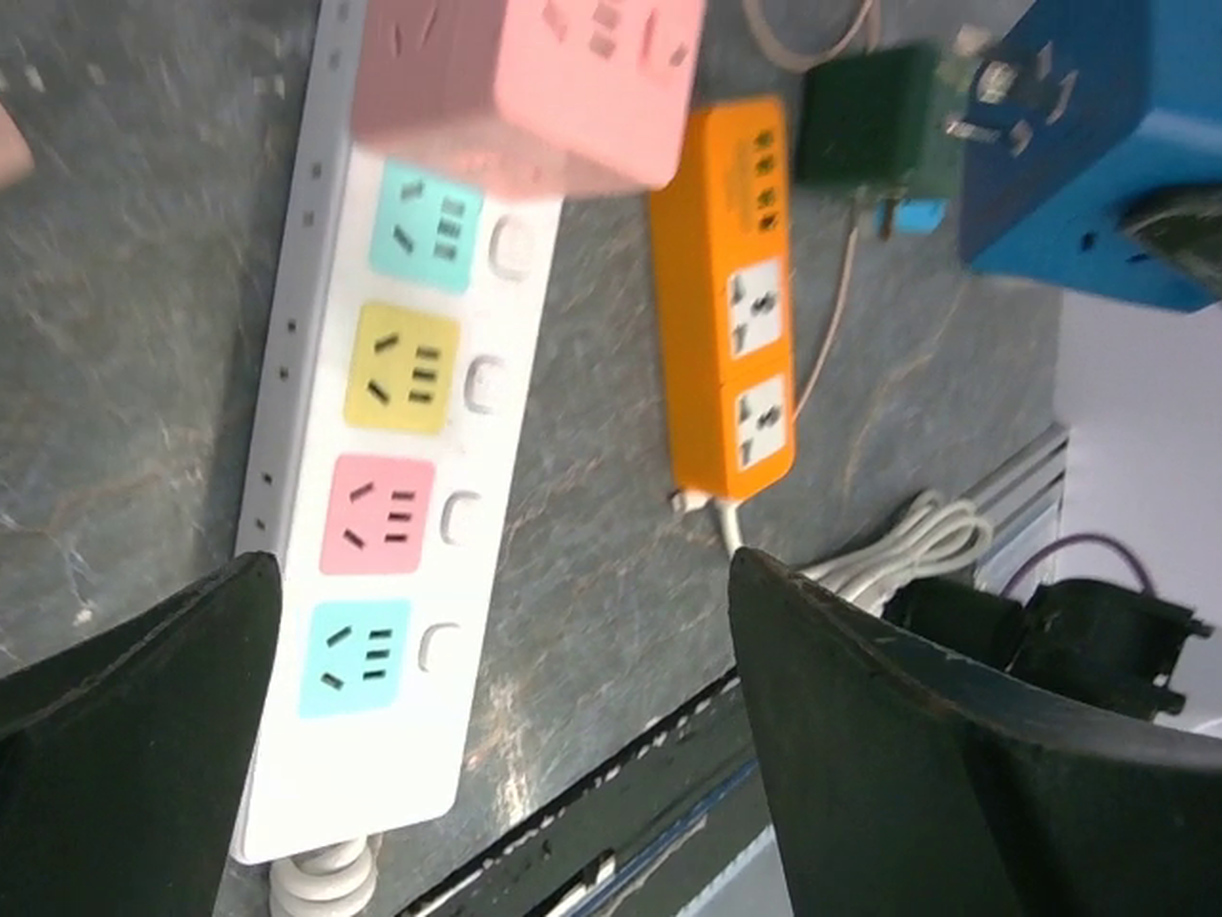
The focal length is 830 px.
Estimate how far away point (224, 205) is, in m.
0.222
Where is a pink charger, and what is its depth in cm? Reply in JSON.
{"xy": [524, 94], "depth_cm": 16.9}
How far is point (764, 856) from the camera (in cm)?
49.1
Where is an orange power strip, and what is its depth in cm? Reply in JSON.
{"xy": [720, 214], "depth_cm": 31.0}
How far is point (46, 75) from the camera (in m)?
0.190
